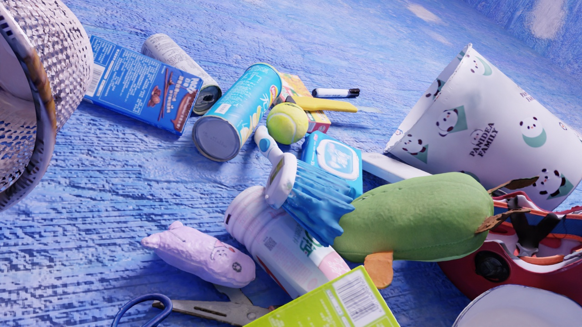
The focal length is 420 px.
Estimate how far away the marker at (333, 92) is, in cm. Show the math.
Opposite edges: (311, 92), (359, 92)
Physical size across the view ~ 9.9 cm
Size in the image = 359 - 311 = 48 px
Distance from the camera = focal length * physical size / size in the image = 420 * 9.9 / 48 = 86.6 cm
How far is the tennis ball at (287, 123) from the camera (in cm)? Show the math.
Opposite edges: (287, 101), (287, 144)
Physical size across the view ~ 6.7 cm
Size in the image = 144 - 101 = 43 px
Distance from the camera = focal length * physical size / size in the image = 420 * 6.7 / 43 = 65.4 cm
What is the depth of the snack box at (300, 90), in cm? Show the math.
Opposite edges: (280, 72), (326, 132)
Physical size across the view ~ 13.8 cm
Size in the image = sqrt((326 - 280)**2 + (132 - 72)**2) = 76 px
Distance from the camera = focal length * physical size / size in the image = 420 * 13.8 / 76 = 76.3 cm
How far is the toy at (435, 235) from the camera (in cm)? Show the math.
Opposite edges: (339, 254), (537, 177)
Physical size across the view ~ 23.9 cm
Size in the image = sqrt((537 - 339)**2 + (254 - 177)**2) = 212 px
Distance from the camera = focal length * physical size / size in the image = 420 * 23.9 / 212 = 47.3 cm
